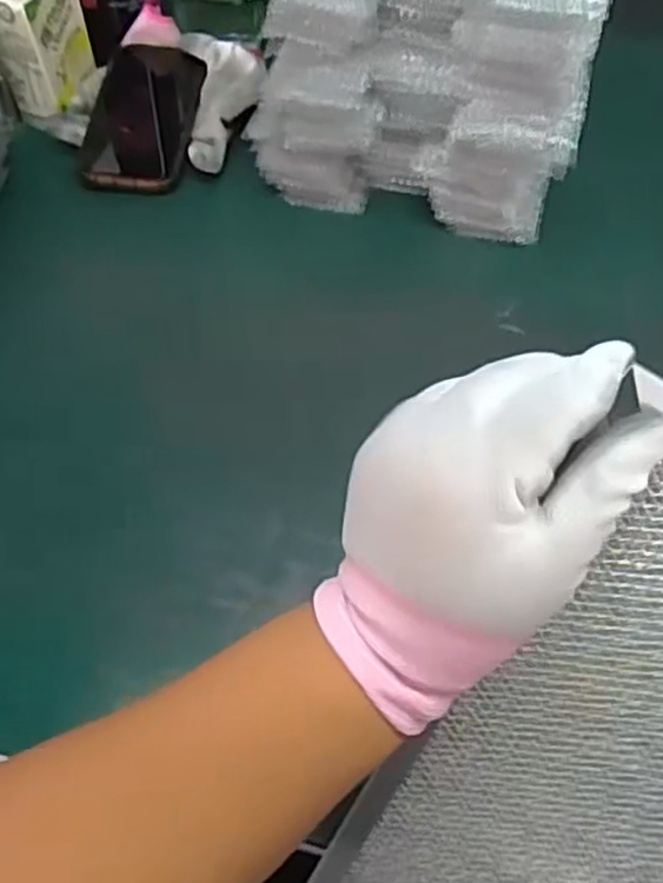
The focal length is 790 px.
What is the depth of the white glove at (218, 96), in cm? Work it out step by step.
Edges: (205, 34), (213, 176)
True span ≈ 11.9 cm
Span in pixels = sqrt((213 - 205)^2 + (176 - 34)^2) = 142 px
Distance from the camera = focal length * true span / span in pixels = 790 * 11.9 / 142 = 66.2 cm
